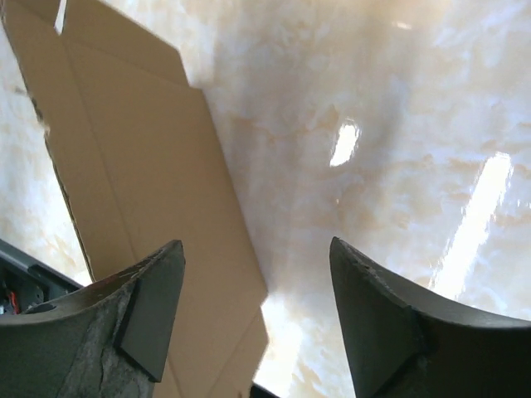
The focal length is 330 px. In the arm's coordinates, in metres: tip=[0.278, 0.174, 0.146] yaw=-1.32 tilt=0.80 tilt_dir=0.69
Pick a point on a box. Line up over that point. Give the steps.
Box: at (135, 149)
Where the gripper would land: (324, 202)
Gap right in the picture ≈ -0.082 m
Gap up in the picture ≈ 0.043 m
Picture right, in the arm's axes = (cos(yaw), sin(yaw)) = (cos(-1.32), sin(-1.32)) = (0.248, -0.969)
Picture up, in the arm's axes = (-sin(yaw), cos(yaw)) = (0.969, 0.248)
Move = gap right × picture right + gap up × picture up = -0.082 × (0.248, -0.969) + 0.043 × (0.969, 0.248) = (0.021, 0.090) m
Target = tip + move = (0.278, 0.174) + (0.021, 0.090) = (0.299, 0.264) m
Distance to move = √(0.021² + 0.090²) = 0.092 m
Lined up already (within 0.02 m)? 0.092 ≥ 0.02, so no
